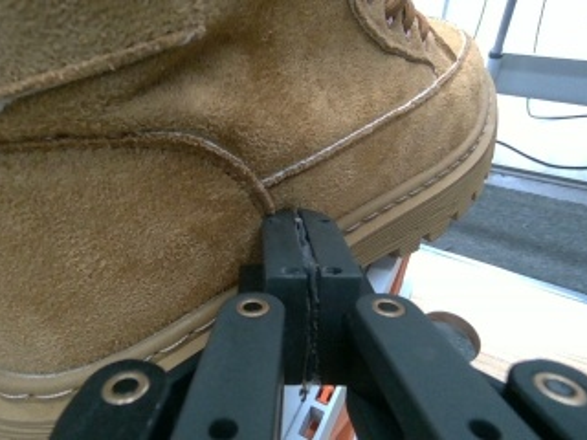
nearest pick (point (x=232, y=209), point (x=386, y=110)):
Point (x=232, y=209)
distance camera to point (x=129, y=136):
9.1 cm
deeper object, point (x=516, y=156) vs point (x=420, y=65):
Point (x=516, y=156)
point (x=120, y=211) distance from lens:
9.6 cm
point (x=351, y=299) distance from lens:
8.1 cm
straight-line distance point (x=232, y=209) to point (x=420, y=65):
9.2 cm
